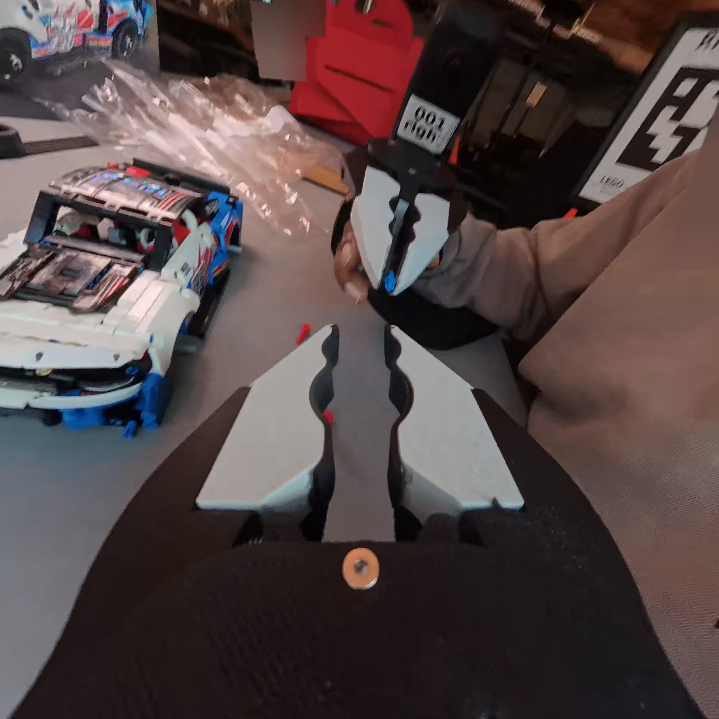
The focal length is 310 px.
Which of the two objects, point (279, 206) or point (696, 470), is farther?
point (279, 206)

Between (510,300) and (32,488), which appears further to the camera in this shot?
(510,300)

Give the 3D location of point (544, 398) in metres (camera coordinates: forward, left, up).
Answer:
(0.275, -0.166, -0.034)

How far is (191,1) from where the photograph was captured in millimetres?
2466

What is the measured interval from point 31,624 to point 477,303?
384mm

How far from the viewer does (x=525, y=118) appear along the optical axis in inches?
177.02

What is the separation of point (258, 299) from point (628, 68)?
6.700 m

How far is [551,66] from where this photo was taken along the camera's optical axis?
4.238m

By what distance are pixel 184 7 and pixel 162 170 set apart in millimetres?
3483

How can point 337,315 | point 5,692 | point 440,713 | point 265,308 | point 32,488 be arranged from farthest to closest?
1. point 337,315
2. point 265,308
3. point 32,488
4. point 5,692
5. point 440,713

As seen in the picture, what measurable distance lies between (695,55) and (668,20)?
6277 millimetres

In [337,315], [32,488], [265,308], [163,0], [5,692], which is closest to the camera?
[5,692]

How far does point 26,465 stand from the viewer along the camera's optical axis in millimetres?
147

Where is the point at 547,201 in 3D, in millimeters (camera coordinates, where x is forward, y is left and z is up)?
(993, -612, 516)

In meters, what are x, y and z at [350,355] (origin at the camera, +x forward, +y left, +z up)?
(0.277, 0.008, 0.004)

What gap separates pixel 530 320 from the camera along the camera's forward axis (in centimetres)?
36.3

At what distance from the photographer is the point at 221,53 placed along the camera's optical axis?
2768mm

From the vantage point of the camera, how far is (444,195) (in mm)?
222

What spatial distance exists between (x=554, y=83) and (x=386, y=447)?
6357 millimetres

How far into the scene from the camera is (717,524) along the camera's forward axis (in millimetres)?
145

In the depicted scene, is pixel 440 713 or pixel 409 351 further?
pixel 409 351

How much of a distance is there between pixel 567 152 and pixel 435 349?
4.106 feet

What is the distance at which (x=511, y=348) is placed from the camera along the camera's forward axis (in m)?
0.382
